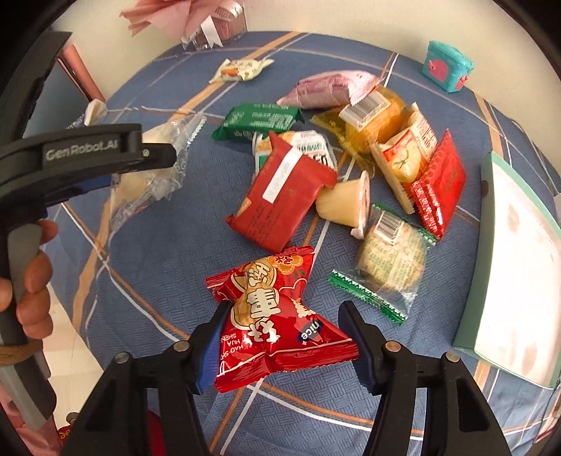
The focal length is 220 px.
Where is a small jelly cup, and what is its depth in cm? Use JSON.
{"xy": [347, 205], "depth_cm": 13.9}
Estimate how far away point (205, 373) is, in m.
0.07
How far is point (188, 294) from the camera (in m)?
0.16
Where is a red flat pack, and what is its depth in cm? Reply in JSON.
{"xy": [284, 190], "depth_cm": 13.6}
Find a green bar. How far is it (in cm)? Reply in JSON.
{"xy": [258, 121], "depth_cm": 17.6}
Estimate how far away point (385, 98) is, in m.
0.15
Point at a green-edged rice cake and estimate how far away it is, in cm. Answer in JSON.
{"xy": [388, 261], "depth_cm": 13.5}
